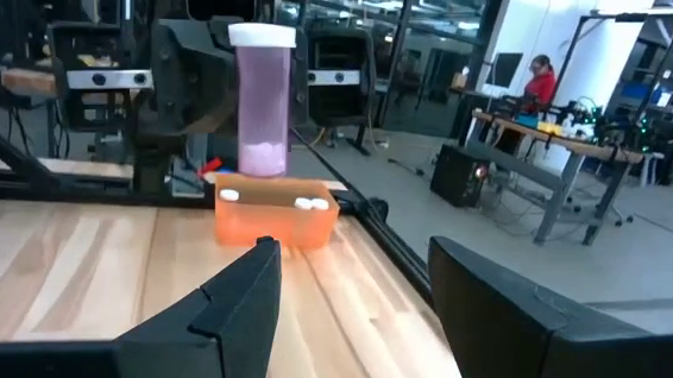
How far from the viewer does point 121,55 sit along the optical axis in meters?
0.211

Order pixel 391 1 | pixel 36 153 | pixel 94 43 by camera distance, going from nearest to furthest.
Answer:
pixel 94 43 < pixel 36 153 < pixel 391 1

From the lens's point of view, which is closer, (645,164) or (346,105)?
(346,105)

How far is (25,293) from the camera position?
0.382m

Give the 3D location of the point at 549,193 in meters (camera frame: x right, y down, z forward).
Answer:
(1.810, 0.035, 3.326)

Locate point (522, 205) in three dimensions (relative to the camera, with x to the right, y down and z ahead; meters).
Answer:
(1.739, 0.150, 3.667)

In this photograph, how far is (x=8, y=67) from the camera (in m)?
1.357

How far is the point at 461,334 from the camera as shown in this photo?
8.7 cm

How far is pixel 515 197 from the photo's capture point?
3.773 metres

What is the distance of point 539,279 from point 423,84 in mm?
3321

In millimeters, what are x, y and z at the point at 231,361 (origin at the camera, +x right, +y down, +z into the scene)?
(-18, 29, 65)

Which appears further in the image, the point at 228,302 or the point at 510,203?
the point at 510,203

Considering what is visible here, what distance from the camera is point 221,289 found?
0.075 metres

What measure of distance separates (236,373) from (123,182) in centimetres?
65.1

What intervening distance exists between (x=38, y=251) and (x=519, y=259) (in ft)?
9.102

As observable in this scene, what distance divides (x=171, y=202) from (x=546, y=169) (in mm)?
3247

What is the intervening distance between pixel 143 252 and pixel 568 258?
10.207ft

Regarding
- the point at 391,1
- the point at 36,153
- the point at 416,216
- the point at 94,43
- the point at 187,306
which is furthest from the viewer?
the point at 391,1

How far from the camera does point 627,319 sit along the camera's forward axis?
2.206 meters

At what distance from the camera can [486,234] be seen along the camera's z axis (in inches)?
117.65

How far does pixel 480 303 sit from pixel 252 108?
0.374 ft

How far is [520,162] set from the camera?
10.679 ft

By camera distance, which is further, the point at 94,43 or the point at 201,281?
the point at 201,281
